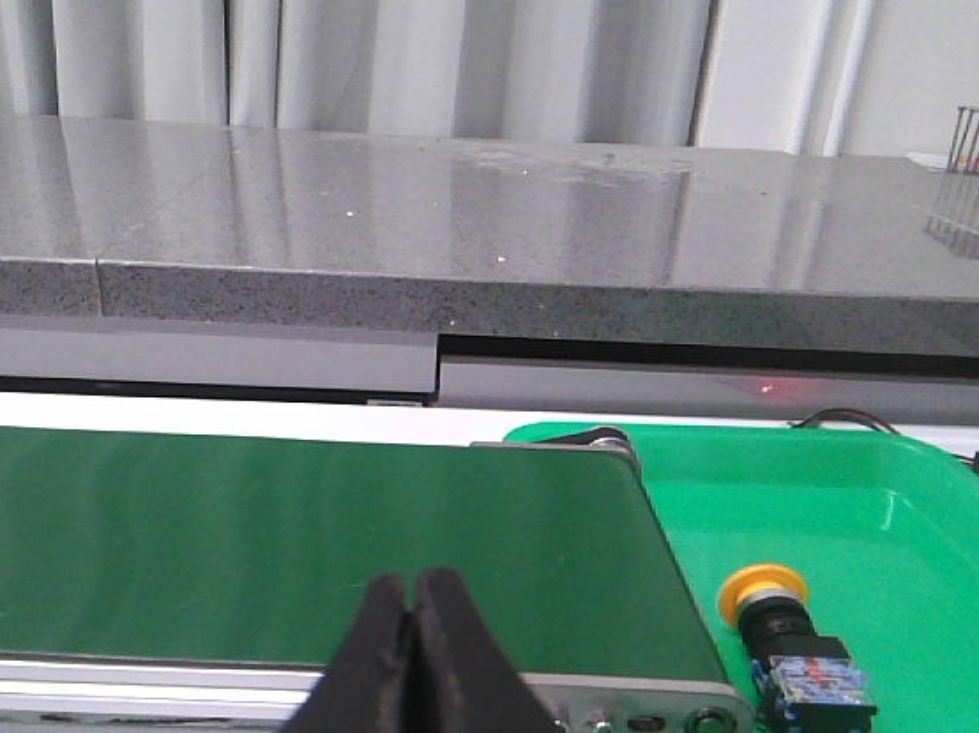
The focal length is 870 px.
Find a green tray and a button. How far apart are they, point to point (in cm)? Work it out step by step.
Green tray: at (842, 513), depth ≈ 49.9 cm
Button: at (792, 642), depth ≈ 34.6 cm
Gap in the image plane ≈ 10.0 cm
Depth gap = 49.9 − 34.6 = 15.3 cm
Distance = √(gap in the image plane² + depth gap²) = √(10.0² + 15.3²) = 18.3 cm
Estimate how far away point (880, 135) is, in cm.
114.4
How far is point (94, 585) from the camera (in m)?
0.302
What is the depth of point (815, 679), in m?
0.328
